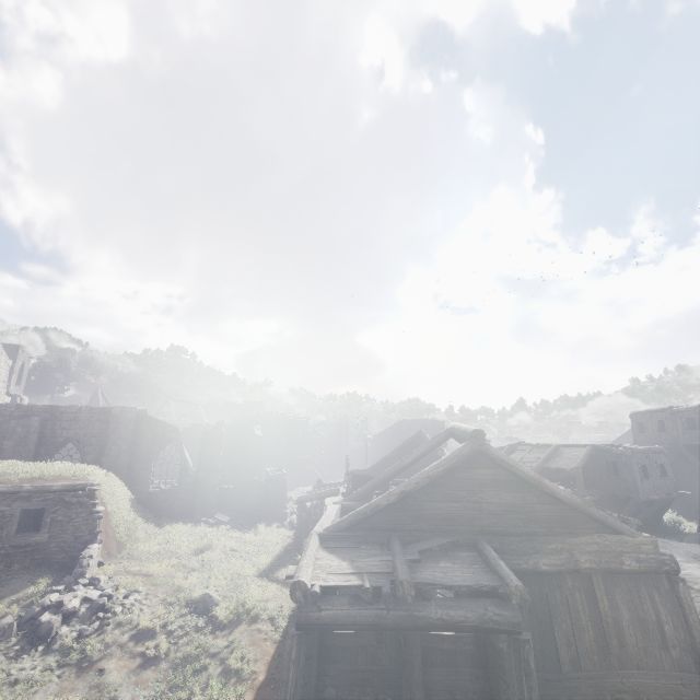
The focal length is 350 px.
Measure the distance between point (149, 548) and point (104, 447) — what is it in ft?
29.6

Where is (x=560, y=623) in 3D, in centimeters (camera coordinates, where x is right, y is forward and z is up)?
(520, 864, -676)

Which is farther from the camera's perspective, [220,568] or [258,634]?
[220,568]

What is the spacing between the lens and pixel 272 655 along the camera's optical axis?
31.8ft

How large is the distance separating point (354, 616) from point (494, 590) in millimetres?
2962

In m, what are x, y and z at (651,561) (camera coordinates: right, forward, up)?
(7.68, 8.92, -5.39)

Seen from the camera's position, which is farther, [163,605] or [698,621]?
[163,605]

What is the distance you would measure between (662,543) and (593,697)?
14.6 m

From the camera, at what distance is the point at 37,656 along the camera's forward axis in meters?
8.95

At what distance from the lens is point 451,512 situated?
9.65 metres

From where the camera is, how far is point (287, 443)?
157ft

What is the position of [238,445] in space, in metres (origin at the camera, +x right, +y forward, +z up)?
(-11.99, 37.81, -10.34)

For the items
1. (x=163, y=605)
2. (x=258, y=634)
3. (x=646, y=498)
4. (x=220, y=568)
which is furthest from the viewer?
(x=646, y=498)

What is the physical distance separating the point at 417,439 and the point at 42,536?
19049 millimetres

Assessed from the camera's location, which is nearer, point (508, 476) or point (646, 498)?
point (508, 476)

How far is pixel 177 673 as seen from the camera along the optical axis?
358 inches

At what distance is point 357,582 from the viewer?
7570mm

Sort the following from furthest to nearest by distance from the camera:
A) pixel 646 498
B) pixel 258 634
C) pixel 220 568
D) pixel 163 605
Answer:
1. pixel 646 498
2. pixel 220 568
3. pixel 163 605
4. pixel 258 634

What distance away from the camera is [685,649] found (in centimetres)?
839

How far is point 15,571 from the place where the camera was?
11938 mm

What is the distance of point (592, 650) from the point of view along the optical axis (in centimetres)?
847

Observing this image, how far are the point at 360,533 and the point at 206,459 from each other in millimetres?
17057

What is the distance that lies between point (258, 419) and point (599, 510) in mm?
43191
